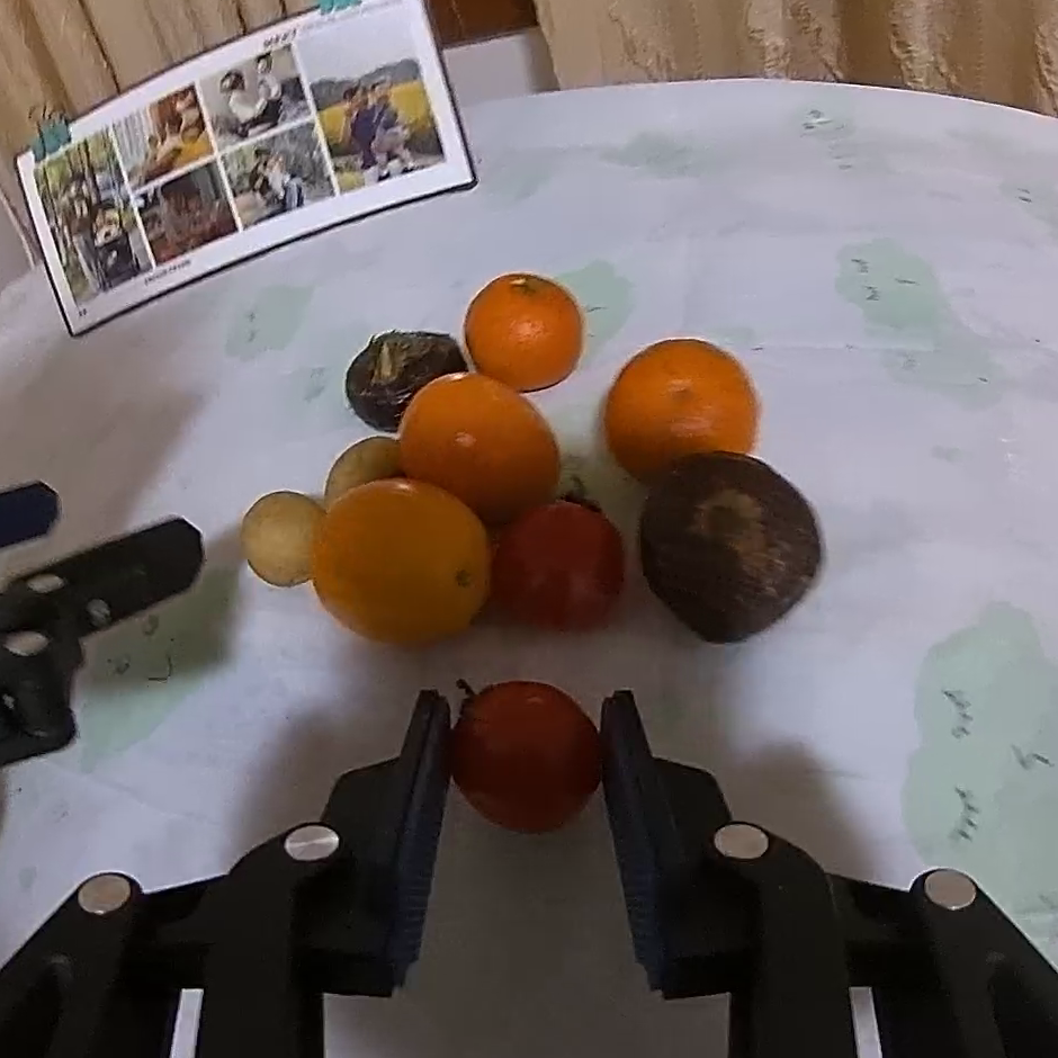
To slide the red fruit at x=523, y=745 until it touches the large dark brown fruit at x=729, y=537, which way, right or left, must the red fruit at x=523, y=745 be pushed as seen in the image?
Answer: right
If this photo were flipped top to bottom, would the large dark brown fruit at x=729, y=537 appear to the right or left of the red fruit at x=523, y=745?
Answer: right
